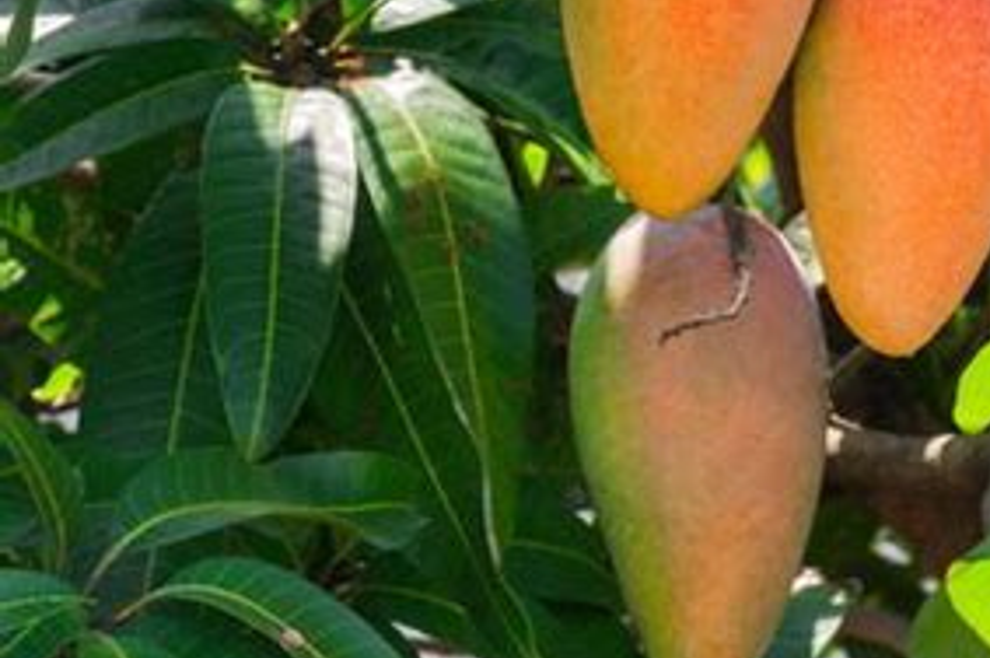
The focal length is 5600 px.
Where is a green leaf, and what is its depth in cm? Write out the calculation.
Location: (456, 260)
Endpoints: (407, 68), (498, 561)
Apparent span = √((498 − 407)² + (561 − 68)²) = 501 px
Real span ≈ 15.0 cm
Depth = focal length × real span / apparent span = 5600 × 15.0 / 501 = 167.7 cm
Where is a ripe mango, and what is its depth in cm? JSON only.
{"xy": [701, 432], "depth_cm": 147.0}
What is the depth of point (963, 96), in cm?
141.3
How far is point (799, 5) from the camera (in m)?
1.39
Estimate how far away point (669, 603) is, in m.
1.50
